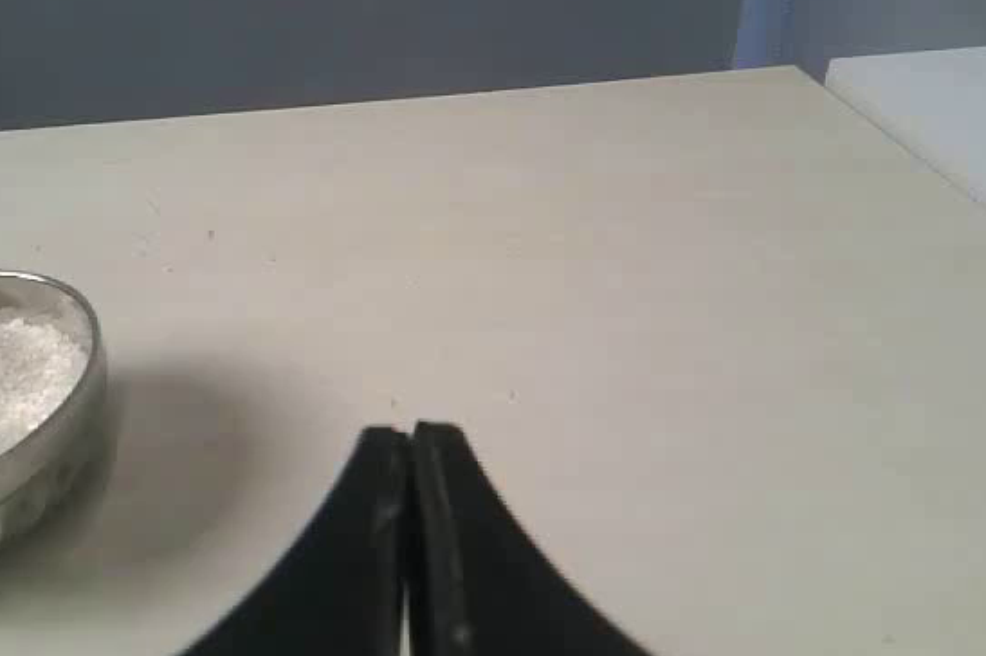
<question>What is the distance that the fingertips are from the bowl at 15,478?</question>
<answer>22.2 cm</answer>
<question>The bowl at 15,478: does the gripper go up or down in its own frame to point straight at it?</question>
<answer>down</answer>
